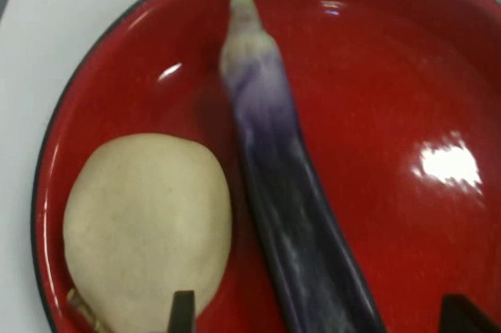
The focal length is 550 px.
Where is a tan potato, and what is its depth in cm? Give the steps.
Pixel: (151, 231)
Edges: (64, 243), (231, 243)
Span in the image = 231 − 64 = 167 px
Physical span ≈ 7.1 cm
Distance = focal length × physical span / span in the image = 550 × 7.1 / 167 = 23.4 cm
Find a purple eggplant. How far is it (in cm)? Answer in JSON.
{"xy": [295, 200], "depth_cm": 24.6}
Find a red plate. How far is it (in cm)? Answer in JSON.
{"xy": [423, 101], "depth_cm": 26.5}
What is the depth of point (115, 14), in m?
0.291
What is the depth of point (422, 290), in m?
0.255
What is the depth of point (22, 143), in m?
0.288
